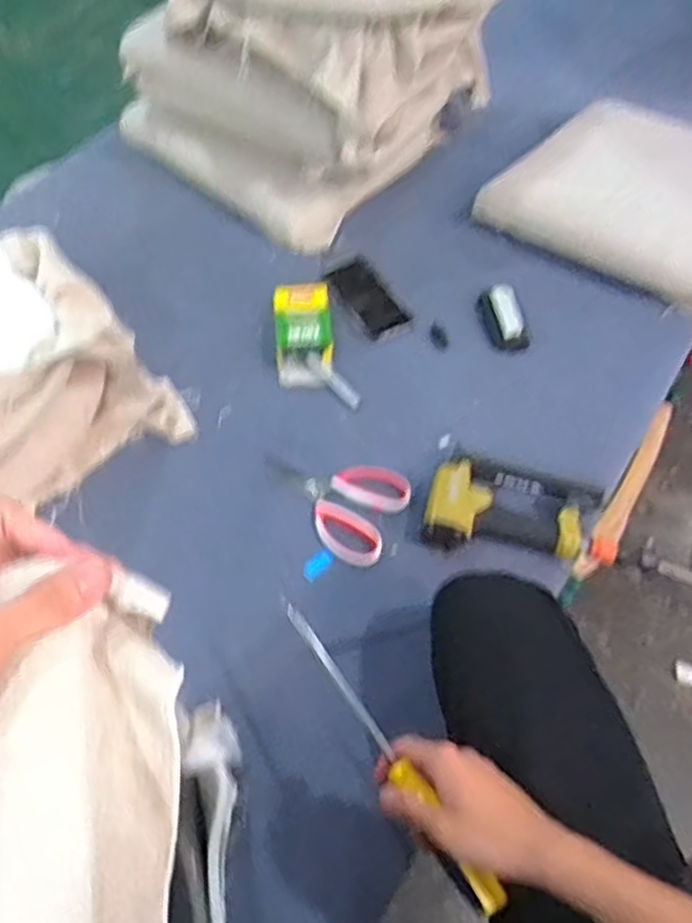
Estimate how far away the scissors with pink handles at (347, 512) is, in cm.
87.8
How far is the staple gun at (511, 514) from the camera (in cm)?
84.1
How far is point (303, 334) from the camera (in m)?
0.997
